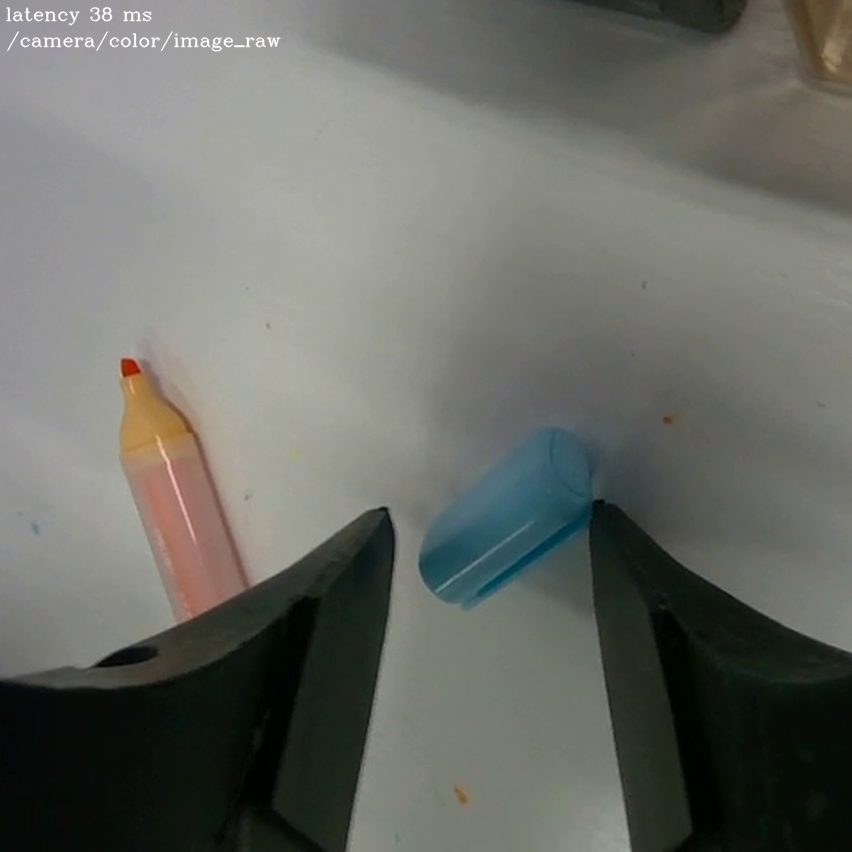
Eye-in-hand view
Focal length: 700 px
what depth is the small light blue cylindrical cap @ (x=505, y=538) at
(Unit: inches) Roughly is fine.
6
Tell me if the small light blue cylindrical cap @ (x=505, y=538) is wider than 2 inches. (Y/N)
N
